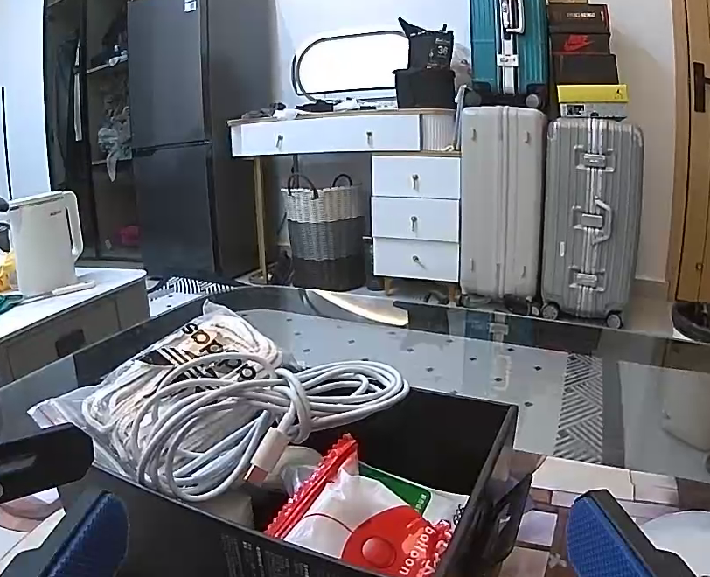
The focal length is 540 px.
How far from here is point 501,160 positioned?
1795 mm

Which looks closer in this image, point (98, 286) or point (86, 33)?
point (98, 286)

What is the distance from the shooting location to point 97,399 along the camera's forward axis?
214mm

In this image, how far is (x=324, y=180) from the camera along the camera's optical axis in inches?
98.19

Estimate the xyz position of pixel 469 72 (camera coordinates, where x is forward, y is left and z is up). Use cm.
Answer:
(190.9, -43.1, 83.0)

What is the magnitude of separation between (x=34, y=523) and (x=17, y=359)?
0.75 meters

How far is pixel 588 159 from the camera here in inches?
64.85

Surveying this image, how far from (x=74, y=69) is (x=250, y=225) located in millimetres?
1444

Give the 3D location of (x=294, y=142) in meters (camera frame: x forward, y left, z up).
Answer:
(2.117, 0.243, 0.596)

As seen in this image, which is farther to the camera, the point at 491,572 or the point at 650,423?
the point at 650,423

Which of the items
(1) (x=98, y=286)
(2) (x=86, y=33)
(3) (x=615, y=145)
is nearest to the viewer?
(1) (x=98, y=286)

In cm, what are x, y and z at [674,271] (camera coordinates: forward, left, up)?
(205.4, -139.2, 10.7)

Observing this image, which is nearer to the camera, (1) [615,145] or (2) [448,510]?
(2) [448,510]

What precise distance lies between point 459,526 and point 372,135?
1942 mm

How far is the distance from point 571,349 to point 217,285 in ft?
6.63

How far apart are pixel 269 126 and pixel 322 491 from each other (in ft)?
6.95

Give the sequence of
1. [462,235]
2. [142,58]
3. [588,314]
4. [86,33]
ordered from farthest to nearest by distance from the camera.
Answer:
[86,33]
[142,58]
[462,235]
[588,314]

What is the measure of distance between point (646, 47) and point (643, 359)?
2.00 metres

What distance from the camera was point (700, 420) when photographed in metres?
0.35

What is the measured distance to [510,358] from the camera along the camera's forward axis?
0.49 metres

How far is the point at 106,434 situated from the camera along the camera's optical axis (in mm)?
204

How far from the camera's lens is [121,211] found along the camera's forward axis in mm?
2667

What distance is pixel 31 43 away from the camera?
260.4 cm
